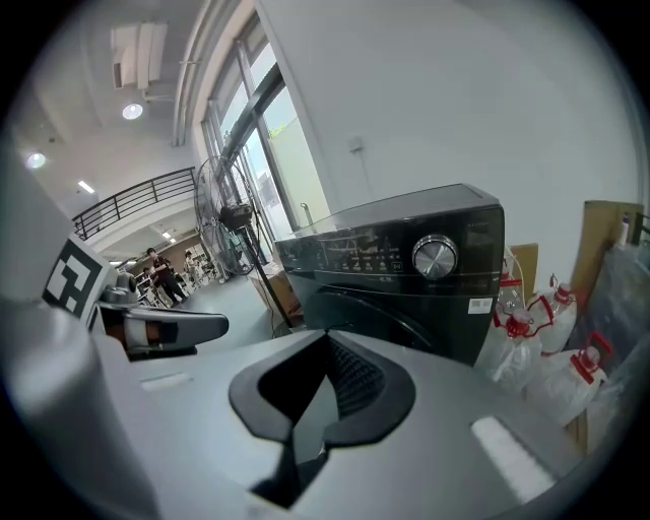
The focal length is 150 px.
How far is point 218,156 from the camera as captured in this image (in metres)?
2.64

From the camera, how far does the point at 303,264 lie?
441 millimetres

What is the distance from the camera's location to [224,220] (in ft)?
2.73

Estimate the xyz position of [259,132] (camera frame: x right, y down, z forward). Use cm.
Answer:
(-92.8, -168.8, 166.3)

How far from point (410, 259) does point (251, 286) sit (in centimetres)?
284.1

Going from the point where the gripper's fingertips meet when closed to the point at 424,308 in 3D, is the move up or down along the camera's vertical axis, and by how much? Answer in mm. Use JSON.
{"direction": "down", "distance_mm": 43}

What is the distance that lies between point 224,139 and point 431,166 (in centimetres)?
347.6

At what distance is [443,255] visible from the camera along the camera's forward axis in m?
0.18

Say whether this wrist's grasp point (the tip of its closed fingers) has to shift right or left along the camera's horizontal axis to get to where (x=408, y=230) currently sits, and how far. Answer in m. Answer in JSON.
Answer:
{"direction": "right", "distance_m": 0.127}

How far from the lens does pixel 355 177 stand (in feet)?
3.18

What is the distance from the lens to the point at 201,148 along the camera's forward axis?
109.43 inches

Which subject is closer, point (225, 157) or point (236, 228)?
point (236, 228)

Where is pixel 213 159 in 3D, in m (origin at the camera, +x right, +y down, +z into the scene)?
(-2.982, -2.520, 3.092)

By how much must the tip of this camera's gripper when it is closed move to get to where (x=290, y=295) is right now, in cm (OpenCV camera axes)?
(-34.4, 32.6, 132.6)

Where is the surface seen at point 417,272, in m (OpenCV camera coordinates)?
(0.147, 0.027, 0.227)

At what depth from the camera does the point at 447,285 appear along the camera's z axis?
0.20 meters

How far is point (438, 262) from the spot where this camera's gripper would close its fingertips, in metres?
0.19

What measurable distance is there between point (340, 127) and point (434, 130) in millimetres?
591

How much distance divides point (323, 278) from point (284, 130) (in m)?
1.92

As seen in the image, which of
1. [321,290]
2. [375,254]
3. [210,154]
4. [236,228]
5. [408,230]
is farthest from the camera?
[210,154]

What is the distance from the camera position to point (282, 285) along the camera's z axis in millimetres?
1372

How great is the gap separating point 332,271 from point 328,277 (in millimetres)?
31

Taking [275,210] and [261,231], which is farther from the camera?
[261,231]

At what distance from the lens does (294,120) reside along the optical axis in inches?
51.83

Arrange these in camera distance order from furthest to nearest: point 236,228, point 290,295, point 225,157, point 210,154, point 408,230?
point 210,154 → point 225,157 → point 290,295 → point 236,228 → point 408,230

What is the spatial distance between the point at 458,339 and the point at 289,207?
2.12m
